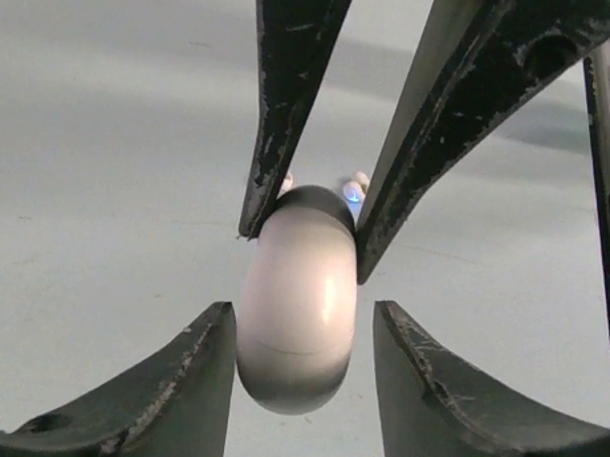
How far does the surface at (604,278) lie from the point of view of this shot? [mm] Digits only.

469

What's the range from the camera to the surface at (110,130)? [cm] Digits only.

50.0

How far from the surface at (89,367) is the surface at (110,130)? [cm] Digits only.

21.3

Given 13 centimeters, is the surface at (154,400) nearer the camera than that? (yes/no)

Yes

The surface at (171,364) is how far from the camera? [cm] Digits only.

10.0

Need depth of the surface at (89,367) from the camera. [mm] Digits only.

388

